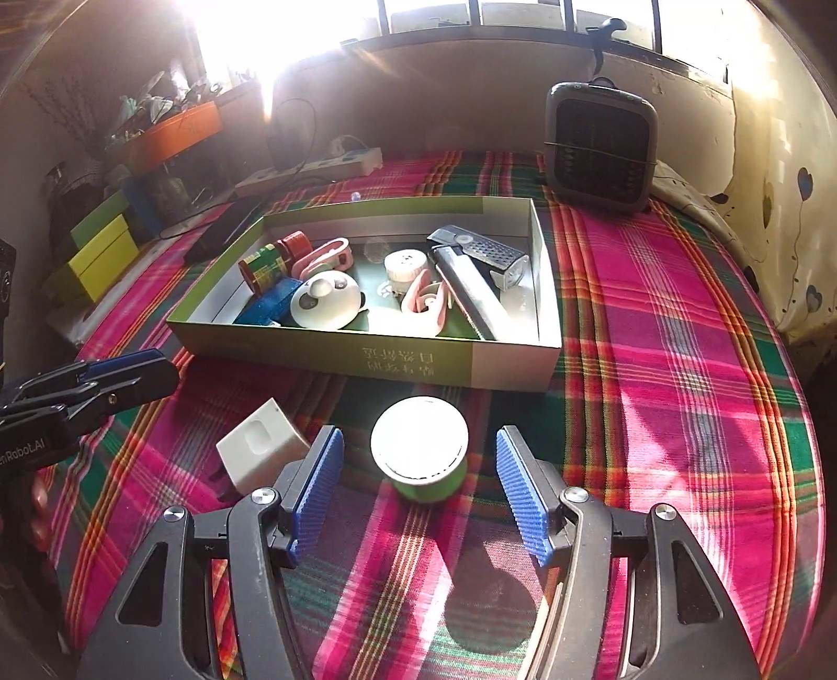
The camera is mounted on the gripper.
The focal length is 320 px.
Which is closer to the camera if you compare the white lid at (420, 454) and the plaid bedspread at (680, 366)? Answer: the white lid
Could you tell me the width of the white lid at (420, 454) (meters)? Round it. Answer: 0.03 m
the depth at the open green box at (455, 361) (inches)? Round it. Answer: 5 in
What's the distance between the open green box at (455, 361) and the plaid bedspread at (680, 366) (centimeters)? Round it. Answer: 14 cm
